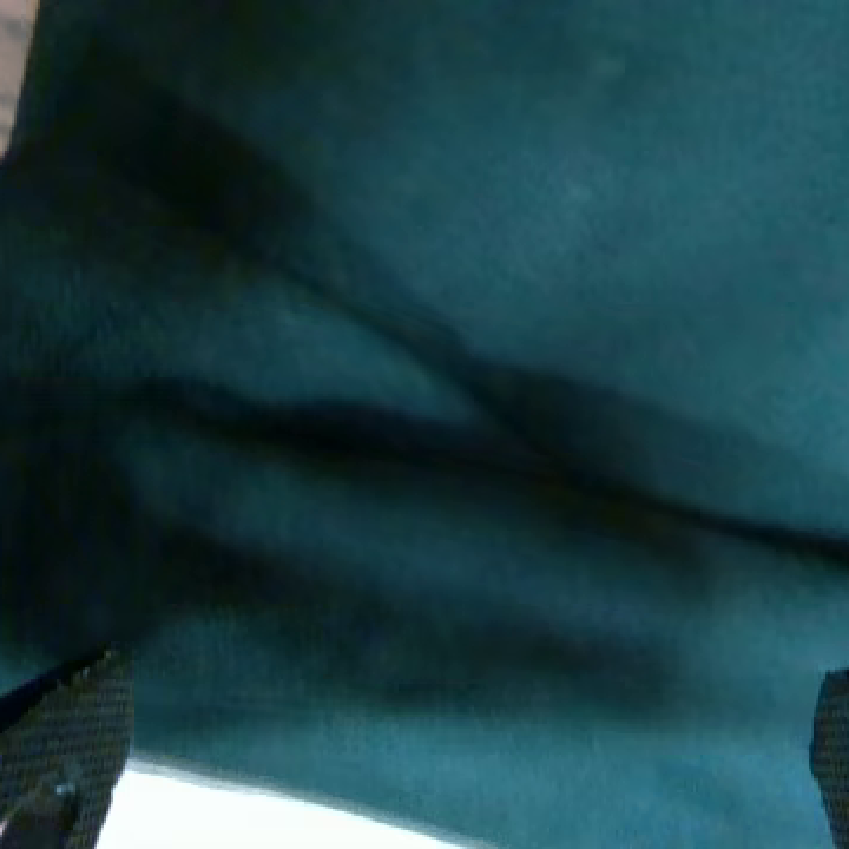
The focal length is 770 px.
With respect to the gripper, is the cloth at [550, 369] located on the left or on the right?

Right

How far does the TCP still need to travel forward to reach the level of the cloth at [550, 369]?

1.8 inches

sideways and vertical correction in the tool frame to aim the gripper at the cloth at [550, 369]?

0.5 inches right, 1.0 inches up

